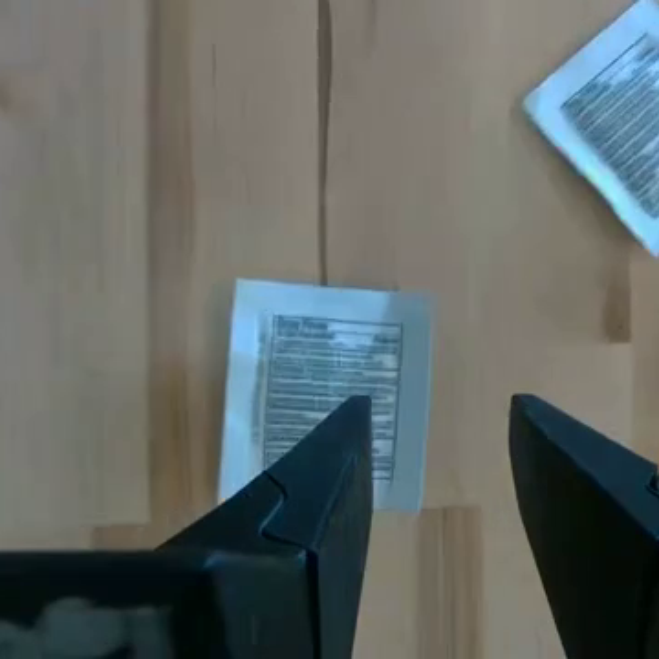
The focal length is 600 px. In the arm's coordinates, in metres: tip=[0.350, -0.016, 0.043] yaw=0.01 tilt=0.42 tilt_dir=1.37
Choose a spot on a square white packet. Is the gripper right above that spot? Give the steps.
Square white packet: at (330, 387)
Going straight down, the gripper lands at: (420, 403)
Offset right in the image: about -0.024 m
Offset up in the image: about 0.005 m
Image right, in the arm's axes = (cos(yaw), sin(yaw)) = (cos(0.01), sin(0.01)) = (1.000, 0.010)
Image up, in the arm's axes = (-sin(yaw), cos(yaw)) = (-0.010, 1.000)
Move = offset right * image right + offset up * image up = -0.024 * (1.000, 0.010) + 0.005 * (-0.010, 1.000) = (-0.024, 0.005) m
Target = tip + move = (0.350, -0.016) + (-0.024, 0.005) = (0.326, -0.011) m
Length of the move = sqrt((-0.024)^2 + 0.005^2) = 0.025 m
Lined up (within 0.02 m)? 0.025 >= 0.02, so no
